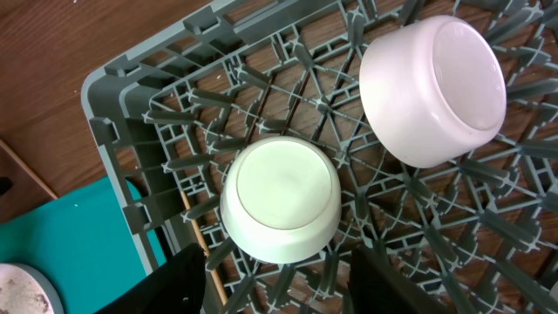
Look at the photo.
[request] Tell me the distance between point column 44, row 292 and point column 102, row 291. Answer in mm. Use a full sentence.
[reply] The segment joining point column 44, row 292 and point column 102, row 291 has a length of 93 millimeters.
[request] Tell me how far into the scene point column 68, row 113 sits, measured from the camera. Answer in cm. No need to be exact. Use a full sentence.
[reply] The camera sees point column 68, row 113 at a depth of 42 centimeters.
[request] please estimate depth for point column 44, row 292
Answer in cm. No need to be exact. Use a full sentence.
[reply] Measured from the camera, point column 44, row 292 is 43 centimeters away.
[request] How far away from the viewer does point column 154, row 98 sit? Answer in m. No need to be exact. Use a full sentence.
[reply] Point column 154, row 98 appears at a camera distance of 0.36 meters.
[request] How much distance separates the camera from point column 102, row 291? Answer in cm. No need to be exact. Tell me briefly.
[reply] Point column 102, row 291 is at a depth of 43 centimeters.
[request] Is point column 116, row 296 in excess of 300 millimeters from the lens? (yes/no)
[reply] Yes.
